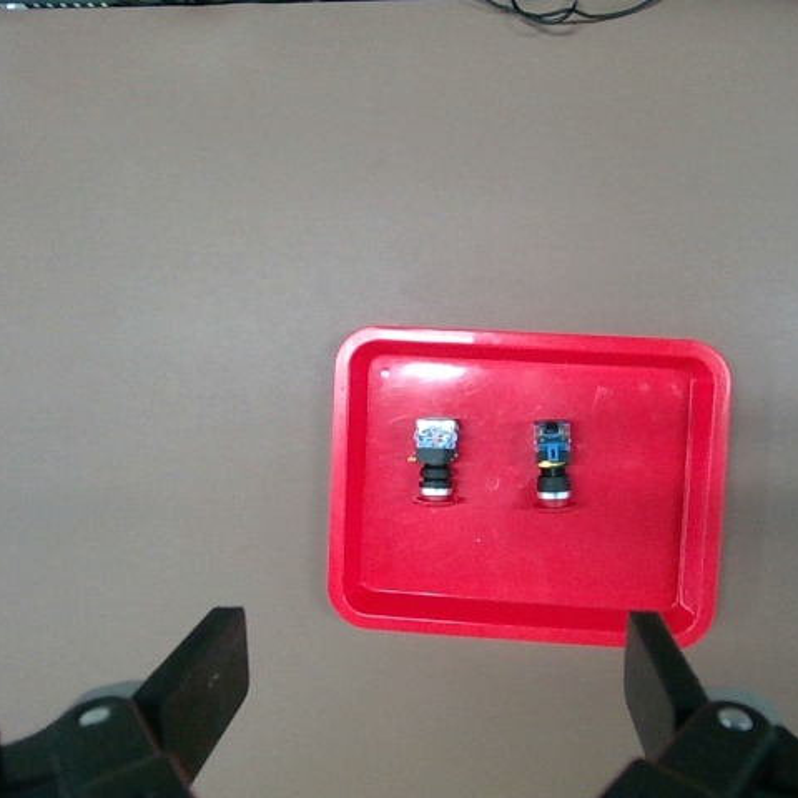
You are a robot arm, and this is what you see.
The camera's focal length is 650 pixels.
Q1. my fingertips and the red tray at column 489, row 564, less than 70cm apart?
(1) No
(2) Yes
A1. 2

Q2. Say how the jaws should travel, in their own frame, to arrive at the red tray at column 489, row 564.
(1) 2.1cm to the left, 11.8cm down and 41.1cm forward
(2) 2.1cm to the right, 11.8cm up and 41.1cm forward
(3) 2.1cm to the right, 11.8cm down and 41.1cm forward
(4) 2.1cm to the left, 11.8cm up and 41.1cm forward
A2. 3

